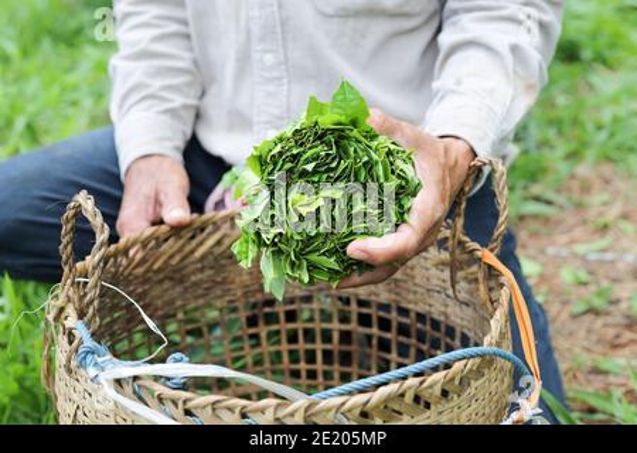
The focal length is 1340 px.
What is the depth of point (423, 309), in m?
1.386
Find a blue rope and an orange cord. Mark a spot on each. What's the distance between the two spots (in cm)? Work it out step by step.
Blue rope: at (105, 360), depth ≈ 107.1 cm
Orange cord: at (521, 322), depth ≈ 114.8 cm
Offset across the image ≈ 34.5 cm
Depth offset = 114.8 − 107.1 = 7.7 cm
Total distance = √(offset across the image² + depth offset²) = √(34.5² + 7.7²) = 35.3 cm
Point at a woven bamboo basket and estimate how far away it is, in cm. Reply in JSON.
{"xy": [280, 330], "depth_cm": 145.7}
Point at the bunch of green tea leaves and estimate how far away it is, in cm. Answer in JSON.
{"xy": [320, 194], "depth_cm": 112.1}
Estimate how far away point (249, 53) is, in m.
1.407
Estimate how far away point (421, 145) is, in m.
1.199
